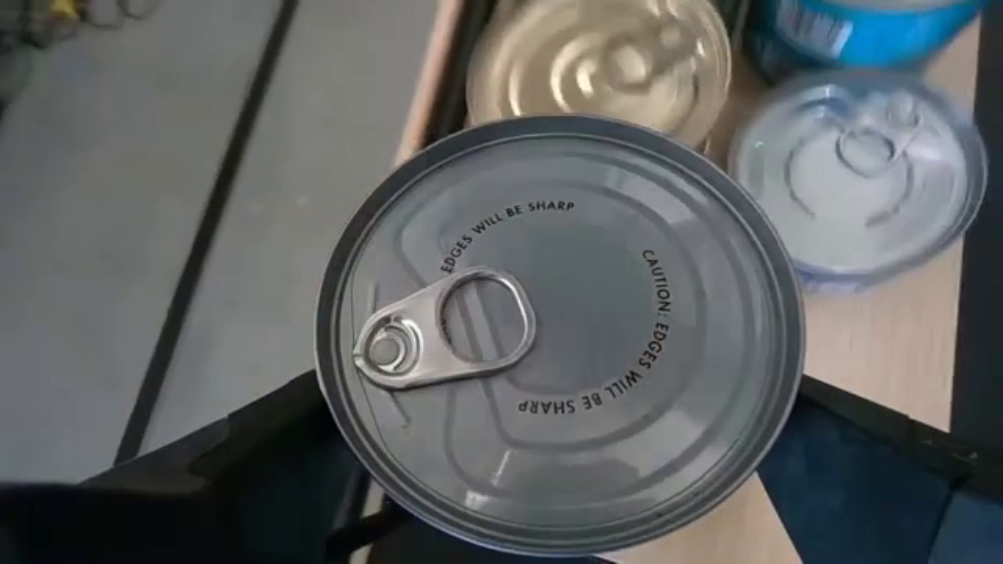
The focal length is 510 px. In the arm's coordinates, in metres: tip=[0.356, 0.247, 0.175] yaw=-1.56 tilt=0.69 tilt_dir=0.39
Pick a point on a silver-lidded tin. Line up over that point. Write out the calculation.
Silver-lidded tin: at (560, 332)
Where the gripper would land: (552, 375)
Offset right in the picture ≈ 0.007 m
Offset up in the picture ≈ 0.004 m
Picture right, in the arm's axes = (cos(yaw), sin(yaw)) = (cos(-1.56), sin(-1.56)) = (0.011, -1.000)
Picture up, in the arm's axes = (-sin(yaw), cos(yaw)) = (1.000, 0.011)
Move = offset right * picture right + offset up * picture up = 0.007 * (0.011, -1.000) + 0.004 * (1.000, 0.011) = (0.004, -0.007) m
New position = tip + move = (0.356, 0.247) + (0.004, -0.007) = (0.360, 0.240) m
Length of the move = sqrt(0.004^2 + (-0.007)^2) = 0.008 m
Lined up to begin with (within 0.02 m)? 0.008 < 0.02, so yes
